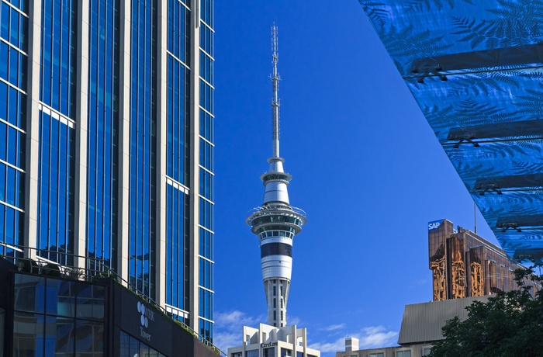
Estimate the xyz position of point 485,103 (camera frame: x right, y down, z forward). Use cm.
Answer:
(475, -166, 2252)

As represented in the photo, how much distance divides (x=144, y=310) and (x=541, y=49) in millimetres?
37791

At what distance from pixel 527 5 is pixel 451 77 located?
305cm

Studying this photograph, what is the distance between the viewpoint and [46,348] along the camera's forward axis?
46219mm

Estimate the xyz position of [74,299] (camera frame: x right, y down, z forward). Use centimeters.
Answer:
(-921, 568, 4762)

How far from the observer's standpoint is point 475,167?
25625mm

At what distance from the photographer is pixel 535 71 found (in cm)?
2100

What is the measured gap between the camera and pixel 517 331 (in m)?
39.5

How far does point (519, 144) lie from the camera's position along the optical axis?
24.4 m

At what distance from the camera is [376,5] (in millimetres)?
19172

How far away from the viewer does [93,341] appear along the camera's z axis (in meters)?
48.4

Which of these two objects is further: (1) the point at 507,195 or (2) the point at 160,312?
(2) the point at 160,312

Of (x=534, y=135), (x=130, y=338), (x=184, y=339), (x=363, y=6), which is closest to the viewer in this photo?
(x=363, y=6)

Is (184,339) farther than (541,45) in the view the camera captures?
Yes

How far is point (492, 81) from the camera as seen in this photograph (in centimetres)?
2153

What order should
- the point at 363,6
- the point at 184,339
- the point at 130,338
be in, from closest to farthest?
the point at 363,6 < the point at 130,338 < the point at 184,339

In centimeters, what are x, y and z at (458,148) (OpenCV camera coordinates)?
(448, -72, 2444)

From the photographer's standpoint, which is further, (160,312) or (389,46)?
(160,312)

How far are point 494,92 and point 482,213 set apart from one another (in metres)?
7.27

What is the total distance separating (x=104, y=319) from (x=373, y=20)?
3222cm

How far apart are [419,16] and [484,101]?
367 centimetres

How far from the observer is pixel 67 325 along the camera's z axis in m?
47.2

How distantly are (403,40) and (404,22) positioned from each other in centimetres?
75
